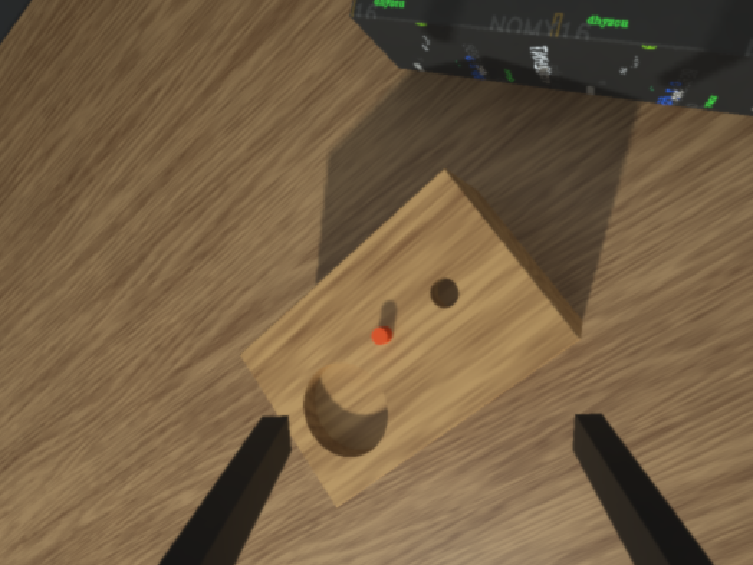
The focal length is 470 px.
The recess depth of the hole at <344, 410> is 0.011 m.
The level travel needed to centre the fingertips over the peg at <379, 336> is 0.047 m.
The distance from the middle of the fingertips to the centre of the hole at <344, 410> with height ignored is 0.064 m.
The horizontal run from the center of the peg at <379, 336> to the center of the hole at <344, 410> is 0.044 m.
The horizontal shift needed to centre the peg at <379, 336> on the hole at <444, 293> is 0.035 m.
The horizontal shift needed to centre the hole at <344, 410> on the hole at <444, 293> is 0.077 m.
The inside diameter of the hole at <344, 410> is 0.047 m.
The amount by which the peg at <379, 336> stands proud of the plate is 0.007 m.
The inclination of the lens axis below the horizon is 65°.
